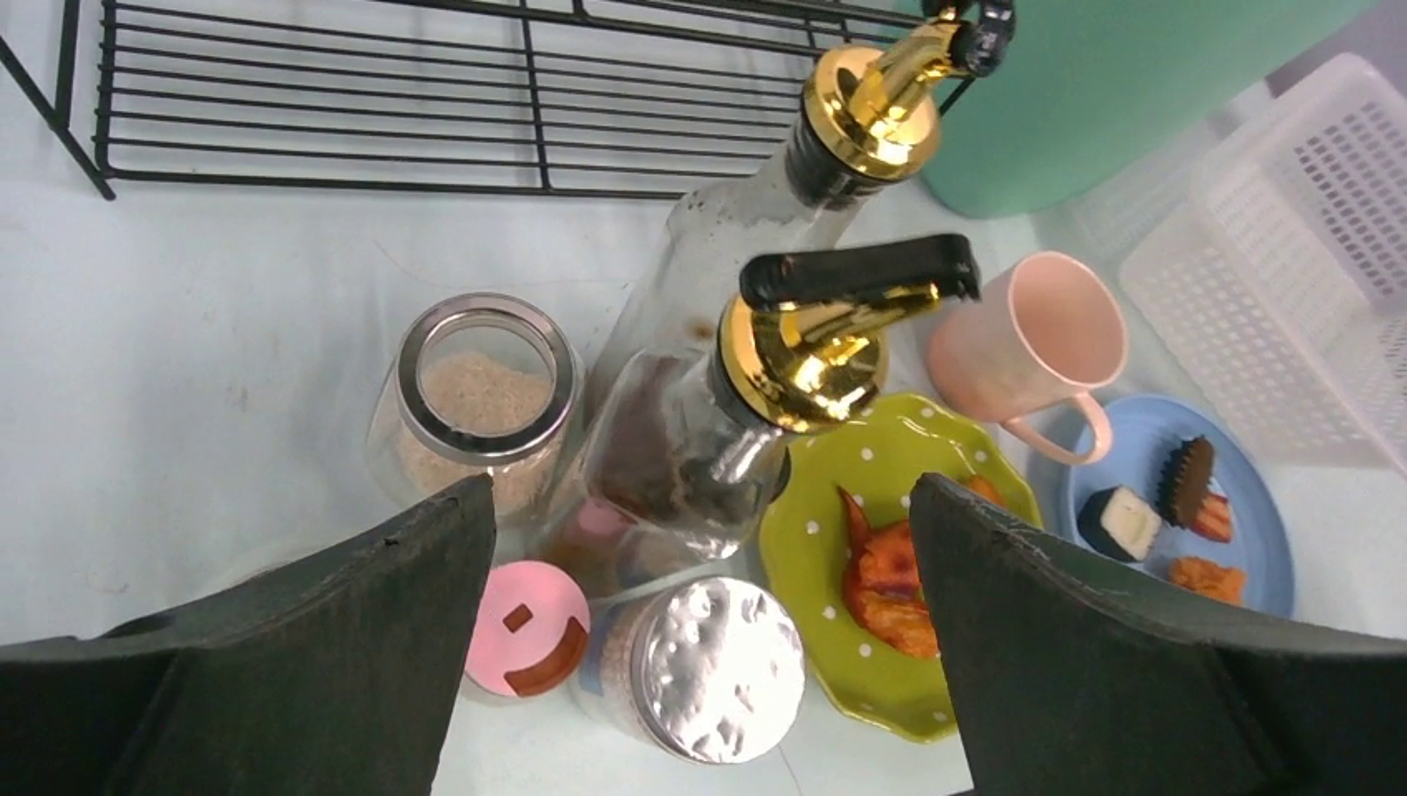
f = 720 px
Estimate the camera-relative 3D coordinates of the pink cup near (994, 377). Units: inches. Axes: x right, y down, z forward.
6.8, -0.5, 16.9
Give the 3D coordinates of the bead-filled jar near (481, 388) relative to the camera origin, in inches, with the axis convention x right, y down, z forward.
-4.0, -0.2, 12.5
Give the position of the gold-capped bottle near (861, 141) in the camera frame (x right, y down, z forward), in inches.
1.4, -2.3, 6.4
